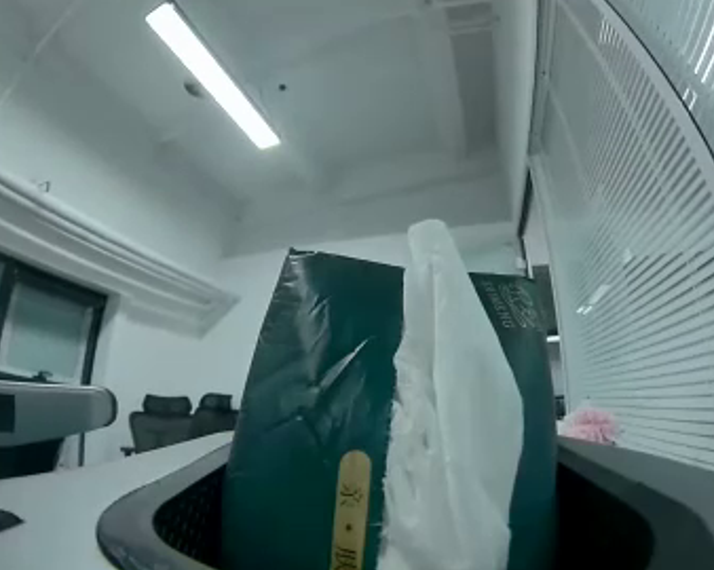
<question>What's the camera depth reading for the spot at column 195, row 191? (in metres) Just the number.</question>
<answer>3.36</answer>
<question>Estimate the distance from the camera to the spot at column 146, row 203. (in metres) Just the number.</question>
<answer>2.82</answer>
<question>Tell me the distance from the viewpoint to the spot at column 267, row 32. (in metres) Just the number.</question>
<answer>1.99</answer>
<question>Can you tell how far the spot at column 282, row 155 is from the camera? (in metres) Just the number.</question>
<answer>3.25</answer>
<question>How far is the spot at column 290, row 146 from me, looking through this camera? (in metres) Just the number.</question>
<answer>2.87</answer>
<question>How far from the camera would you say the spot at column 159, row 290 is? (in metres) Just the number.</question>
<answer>2.91</answer>
